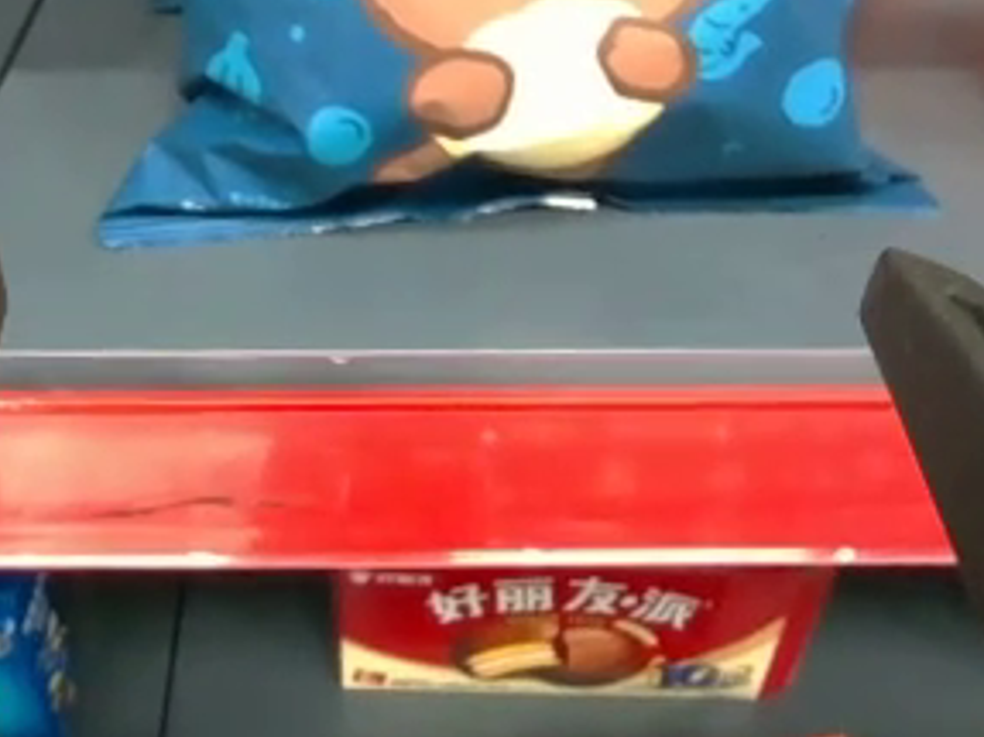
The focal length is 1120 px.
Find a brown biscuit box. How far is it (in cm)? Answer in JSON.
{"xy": [522, 629], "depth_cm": 63.6}
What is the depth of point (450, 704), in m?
0.66
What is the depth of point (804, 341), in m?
0.26
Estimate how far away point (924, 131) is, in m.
0.33
